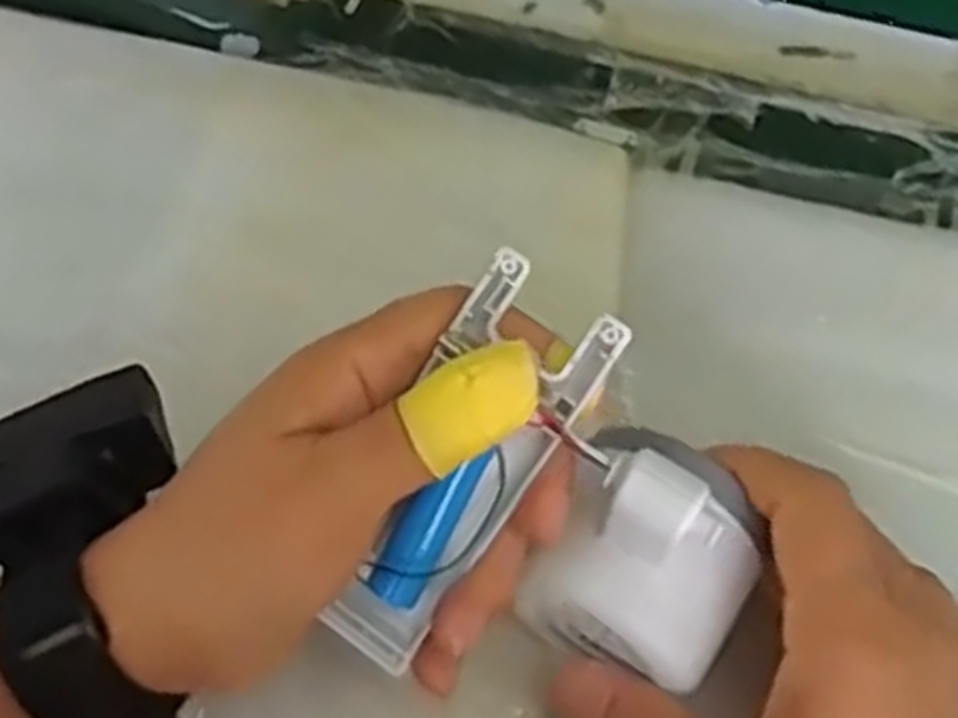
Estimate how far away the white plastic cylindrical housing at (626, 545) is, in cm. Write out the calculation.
Endpoints: (695, 449), (601, 659)
True size ≈ 6.0 cm
Size in the image = √((695 − 601)² + (659 − 449)²) = 230 px
Focal length ≈ 1170 px
Distance = focal length × true size ÷ size in the image = 1170 × 6.0 ÷ 230 = 30.5 cm
